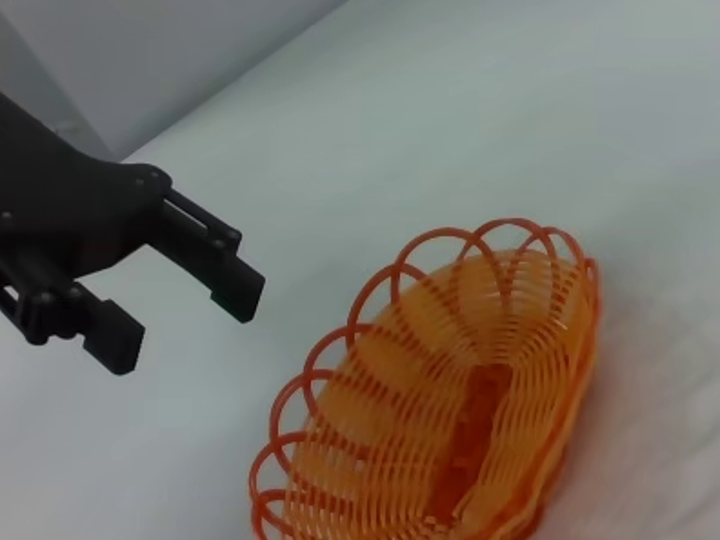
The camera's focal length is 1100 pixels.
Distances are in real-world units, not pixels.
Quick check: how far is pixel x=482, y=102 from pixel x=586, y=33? 0.082 metres
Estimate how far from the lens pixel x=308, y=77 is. 0.891 metres
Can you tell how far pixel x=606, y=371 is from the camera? 0.501 metres
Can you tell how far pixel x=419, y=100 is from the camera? 0.766 metres
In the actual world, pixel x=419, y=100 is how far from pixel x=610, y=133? 0.177 metres
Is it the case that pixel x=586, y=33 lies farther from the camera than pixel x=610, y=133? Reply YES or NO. YES
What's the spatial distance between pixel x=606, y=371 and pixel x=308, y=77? 0.466 metres
